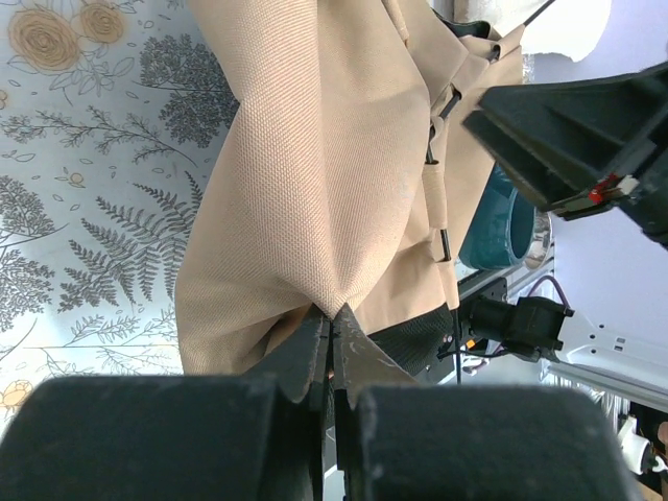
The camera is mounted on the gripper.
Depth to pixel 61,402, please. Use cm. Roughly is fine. 3cm.
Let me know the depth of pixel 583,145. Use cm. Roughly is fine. 22cm.
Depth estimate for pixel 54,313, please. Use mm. 298mm.
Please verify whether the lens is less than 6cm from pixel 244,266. No.
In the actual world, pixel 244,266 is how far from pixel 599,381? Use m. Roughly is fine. 0.91m.
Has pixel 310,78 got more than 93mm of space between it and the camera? Yes.
